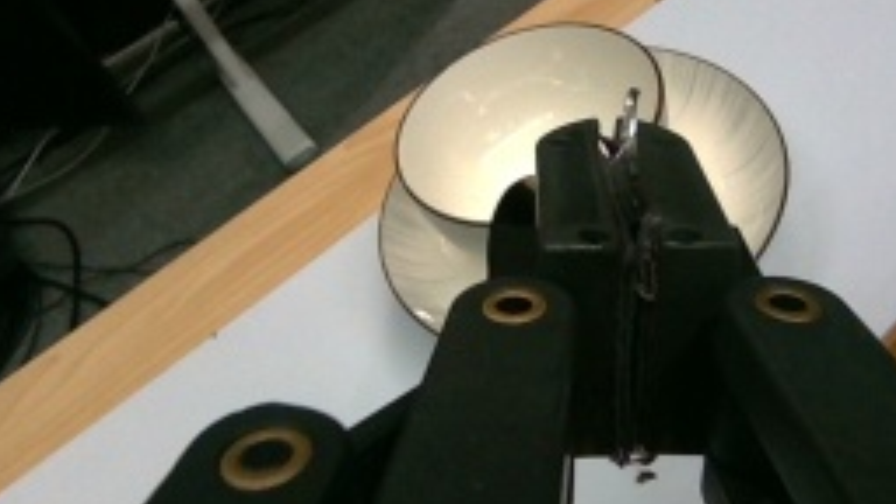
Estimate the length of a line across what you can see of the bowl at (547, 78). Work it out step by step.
Actual span ≈ 11.5 cm
Opposite edges: (402, 182), (633, 43)
Apparent span = sqrt((633 - 402)^2 + (182 - 43)^2) = 270 px
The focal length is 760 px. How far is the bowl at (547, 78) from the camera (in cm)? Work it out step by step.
Depth = focal length * actual span / apparent span = 760 * 11.5 / 270 = 32.4 cm
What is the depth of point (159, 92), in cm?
186.0
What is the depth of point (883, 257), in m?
0.306
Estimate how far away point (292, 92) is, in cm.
170.4
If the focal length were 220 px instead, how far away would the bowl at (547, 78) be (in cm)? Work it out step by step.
Depth = focal length * actual span / apparent span = 220 * 11.5 / 270 = 9.4 cm
